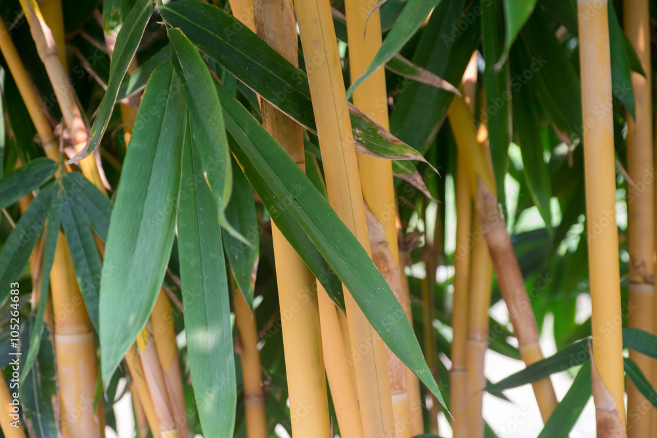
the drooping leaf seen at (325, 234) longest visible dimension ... 27.7 centimetres.
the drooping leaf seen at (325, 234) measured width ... 3.8 centimetres.
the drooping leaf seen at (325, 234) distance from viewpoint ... 46.6 centimetres.
